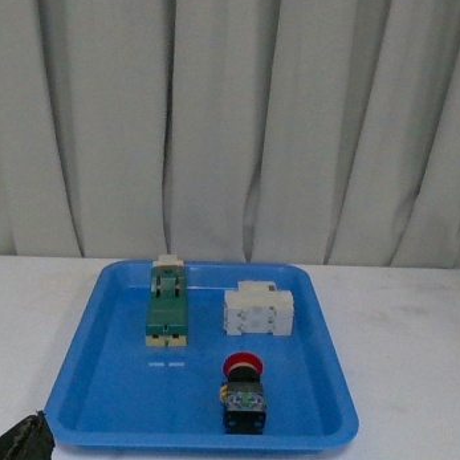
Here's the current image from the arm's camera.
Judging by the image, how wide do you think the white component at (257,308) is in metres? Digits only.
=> 0.076
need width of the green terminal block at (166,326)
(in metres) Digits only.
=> 0.040
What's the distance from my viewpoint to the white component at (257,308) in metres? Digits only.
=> 0.582
